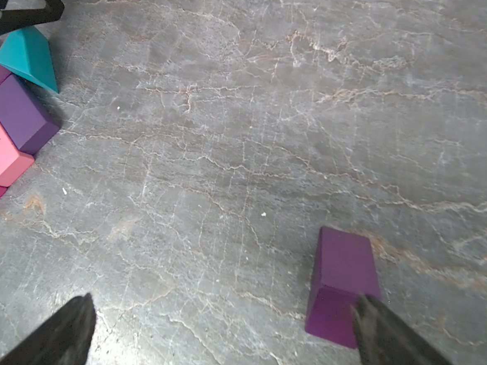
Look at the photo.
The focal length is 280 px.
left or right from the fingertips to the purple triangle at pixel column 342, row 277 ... Right
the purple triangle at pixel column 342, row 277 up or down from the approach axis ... Down
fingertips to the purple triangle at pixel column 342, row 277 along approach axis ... 4 centimetres
